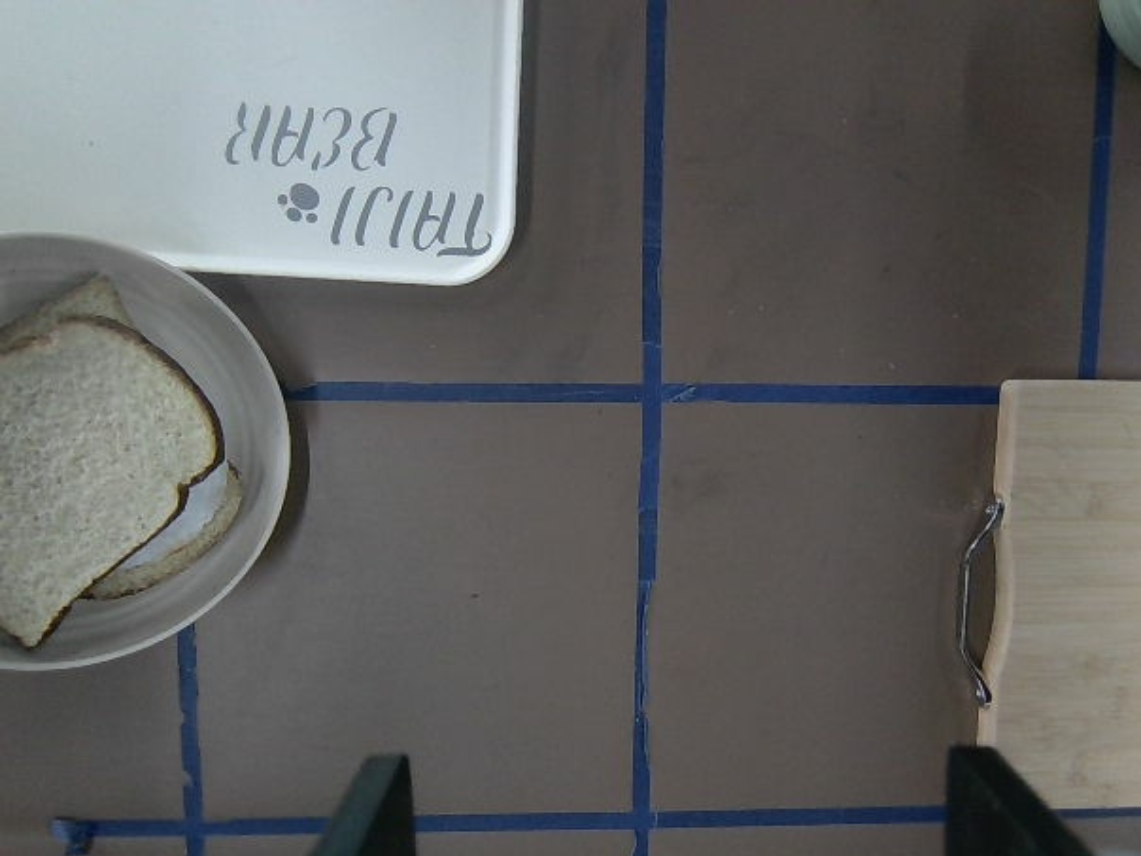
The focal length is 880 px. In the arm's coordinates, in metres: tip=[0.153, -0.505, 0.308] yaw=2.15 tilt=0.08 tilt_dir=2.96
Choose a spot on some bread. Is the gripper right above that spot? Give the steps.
Bread: at (106, 426)
Where the gripper would land: (600, 531)
Error right in the image ≈ -0.246 m
Error up in the image ≈ 0.062 m
Image right, in the arm's axes = (cos(yaw), sin(yaw)) = (cos(2.15), sin(2.15)) = (-0.547, 0.837)
Image up, in the arm's axes = (-sin(yaw), cos(yaw)) = (-0.837, -0.547)
Move = error right · image right + error up · image up = -0.246 · (-0.547, 0.837) + 0.062 · (-0.837, -0.547) = (0.083, -0.240) m
New position = tip + move = (0.153, -0.505) + (0.083, -0.240) = (0.236, -0.745) m
Length of the move = √(0.083² + (-0.240)²) = 0.254 m
Lined up (within 0.02 m)? 0.254 ≥ 0.02, so no
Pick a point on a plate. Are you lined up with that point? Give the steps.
Plate: at (178, 312)
Where the gripper would land: (600, 531)
Error right in the image ≈ -0.212 m
Error up in the image ≈ 0.118 m
Image right, in the arm's axes = (cos(yaw), sin(yaw)) = (cos(2.15), sin(2.15)) = (-0.547, 0.837)
Image up, in the arm's axes = (-sin(yaw), cos(yaw)) = (-0.837, -0.547)
Move = error right · image right + error up · image up = -0.212 · (-0.547, 0.837) + 0.118 · (-0.837, -0.547) = (0.017, -0.242) m
New position = tip + move = (0.153, -0.505) + (0.017, -0.242) = (0.170, -0.747) m
Length of the move = √(0.017² + (-0.242)²) = 0.243 m
Lined up (within 0.02 m)? 0.243 ≥ 0.02, so no
